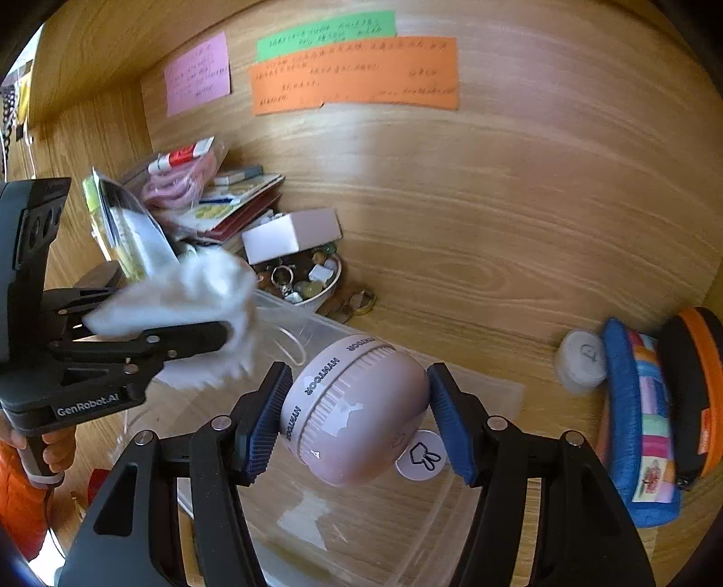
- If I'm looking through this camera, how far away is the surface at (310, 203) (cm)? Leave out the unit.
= 29.0
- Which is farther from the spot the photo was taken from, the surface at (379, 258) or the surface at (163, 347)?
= surface at (379, 258)
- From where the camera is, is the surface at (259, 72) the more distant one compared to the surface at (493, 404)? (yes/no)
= Yes.
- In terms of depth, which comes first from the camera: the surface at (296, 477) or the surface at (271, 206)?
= surface at (296, 477)
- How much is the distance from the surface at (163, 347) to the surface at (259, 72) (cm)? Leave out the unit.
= 27.4
